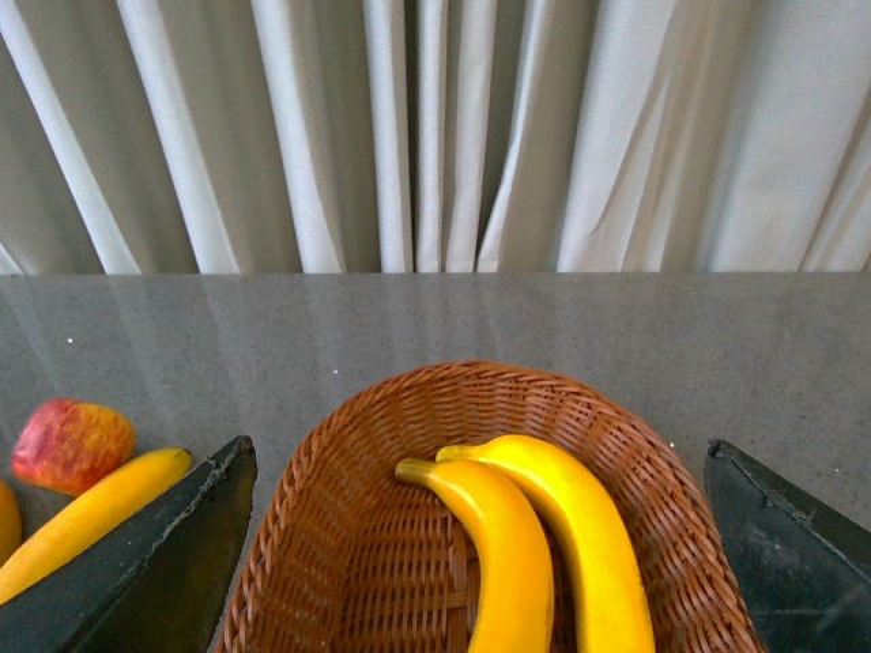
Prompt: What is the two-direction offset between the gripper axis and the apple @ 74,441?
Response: left 0.249 m and down 0.171 m

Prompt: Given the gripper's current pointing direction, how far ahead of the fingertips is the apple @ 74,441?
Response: 0.196 m

